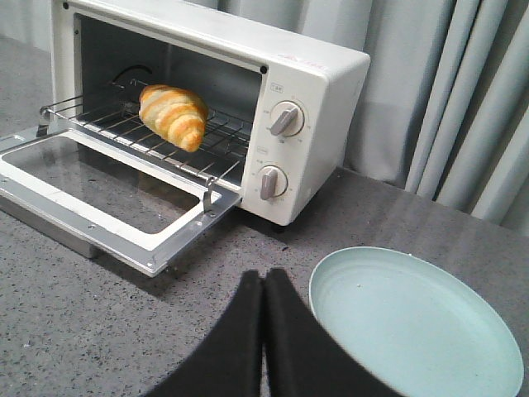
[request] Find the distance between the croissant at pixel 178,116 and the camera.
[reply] 47.9 cm
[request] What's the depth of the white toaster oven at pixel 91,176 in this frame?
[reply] 52.4 cm
